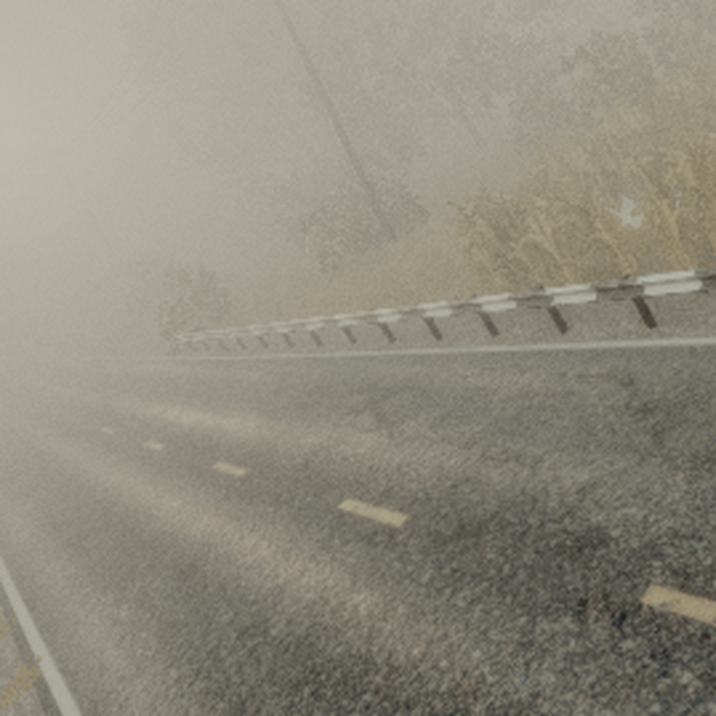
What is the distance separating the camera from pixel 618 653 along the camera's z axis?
6467 millimetres

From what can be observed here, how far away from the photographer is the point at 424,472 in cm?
1135

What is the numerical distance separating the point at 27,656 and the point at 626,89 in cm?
1957

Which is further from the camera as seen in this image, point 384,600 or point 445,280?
point 445,280

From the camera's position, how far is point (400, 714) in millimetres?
7638

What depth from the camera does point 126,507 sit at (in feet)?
61.0

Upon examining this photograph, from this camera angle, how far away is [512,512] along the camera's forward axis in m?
9.13

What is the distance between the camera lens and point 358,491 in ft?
39.9

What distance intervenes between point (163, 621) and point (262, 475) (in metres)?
3.17

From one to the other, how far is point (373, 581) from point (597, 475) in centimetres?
269

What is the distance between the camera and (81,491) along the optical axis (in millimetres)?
22281

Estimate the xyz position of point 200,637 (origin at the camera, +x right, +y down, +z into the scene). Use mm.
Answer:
(-1672, 3152, 11395)

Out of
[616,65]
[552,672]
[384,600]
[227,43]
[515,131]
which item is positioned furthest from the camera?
[227,43]

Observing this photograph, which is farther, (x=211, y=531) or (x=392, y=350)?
(x=392, y=350)

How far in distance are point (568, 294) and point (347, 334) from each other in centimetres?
890

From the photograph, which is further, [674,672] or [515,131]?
[515,131]

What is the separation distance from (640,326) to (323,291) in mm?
15800

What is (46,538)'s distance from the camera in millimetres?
20315

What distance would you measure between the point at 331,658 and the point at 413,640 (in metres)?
1.04

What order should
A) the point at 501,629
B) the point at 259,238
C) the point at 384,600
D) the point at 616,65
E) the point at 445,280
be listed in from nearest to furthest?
the point at 501,629 → the point at 384,600 → the point at 445,280 → the point at 616,65 → the point at 259,238

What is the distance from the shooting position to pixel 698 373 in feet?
30.2
